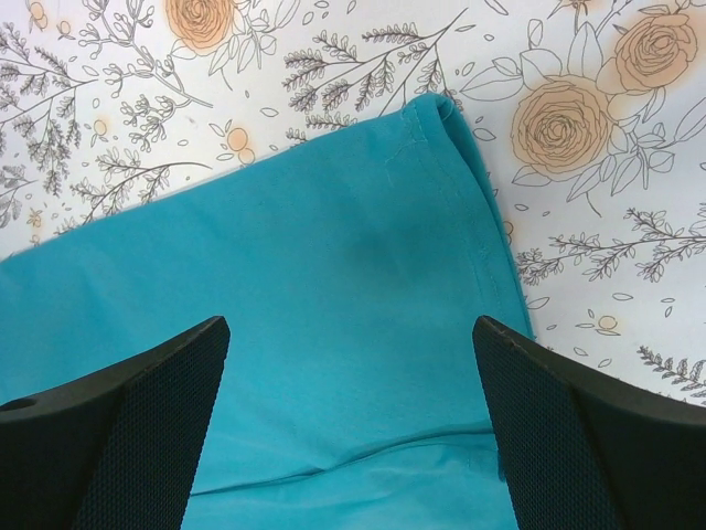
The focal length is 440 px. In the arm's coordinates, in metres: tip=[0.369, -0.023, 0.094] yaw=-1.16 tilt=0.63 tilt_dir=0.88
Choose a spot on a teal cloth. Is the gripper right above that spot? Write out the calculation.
Teal cloth: pixel (351, 258)
Spot straight below the gripper: (400, 261)
Offset right in the image ≈ -0.027 m
Offset up in the image ≈ -0.001 m
Image right, in the arm's axes = (cos(yaw), sin(yaw)) = (cos(-1.16), sin(-1.16)) = (0.399, -0.917)
Image up, in the arm's axes = (-sin(yaw), cos(yaw)) = (0.917, 0.399)
Move = offset right × image right + offset up × image up = -0.027 × (0.399, -0.917) + (-0.001) × (0.917, 0.399) = (-0.012, 0.024) m
New position = tip + move = (0.369, -0.023) + (-0.012, 0.024) = (0.357, 0.001) m
Length of the move = √((-0.012)² + 0.024²) = 0.027 m
Lined up (within 0.02 m)? 0.027 ≥ 0.02, so no
